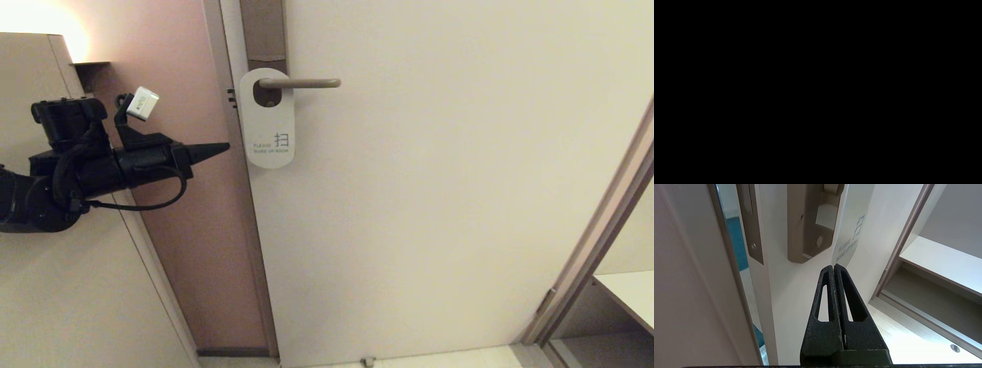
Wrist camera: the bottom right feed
1. From this vantage point, how far off is the backplate seen at (807, 222) (mm)? Just the number.
177
2. Is the spot at (675, 329) located more distant from the camera compared to the spot at (674, 213)? Return a boolean.
true
3. which is deeper the spot at (699, 238) or the spot at (745, 312)
spot at (745, 312)
